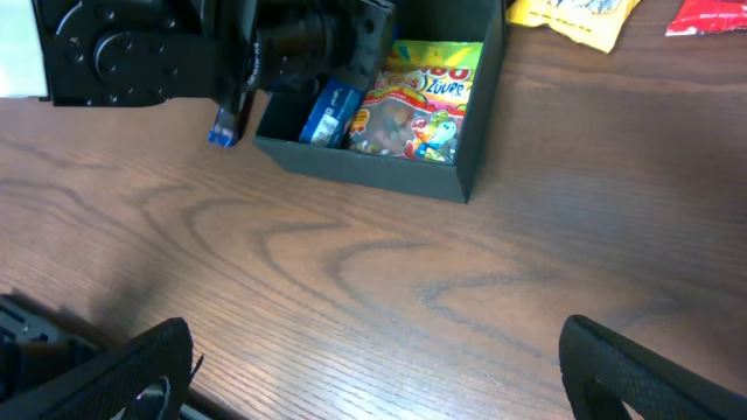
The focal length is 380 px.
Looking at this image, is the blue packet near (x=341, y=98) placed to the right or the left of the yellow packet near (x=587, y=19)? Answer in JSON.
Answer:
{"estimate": "left"}
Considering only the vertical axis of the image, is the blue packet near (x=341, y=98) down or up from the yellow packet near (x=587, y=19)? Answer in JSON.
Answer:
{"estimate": "down"}
